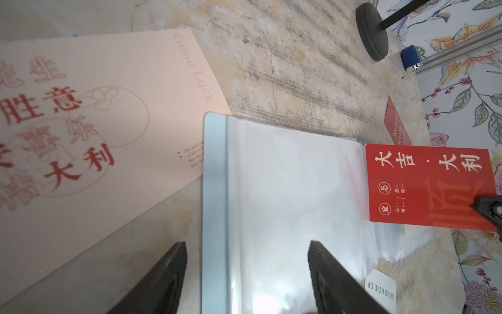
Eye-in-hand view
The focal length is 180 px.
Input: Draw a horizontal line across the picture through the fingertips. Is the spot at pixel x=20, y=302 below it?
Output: Yes.
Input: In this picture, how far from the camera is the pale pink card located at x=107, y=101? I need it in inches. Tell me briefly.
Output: About 3.7 in from the camera.
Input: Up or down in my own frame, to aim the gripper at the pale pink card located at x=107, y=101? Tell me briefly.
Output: Move the gripper up.
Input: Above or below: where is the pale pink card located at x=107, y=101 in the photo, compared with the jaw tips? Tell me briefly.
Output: In the photo, the pale pink card located at x=107, y=101 is above the jaw tips.
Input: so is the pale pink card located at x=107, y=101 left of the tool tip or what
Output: Yes.
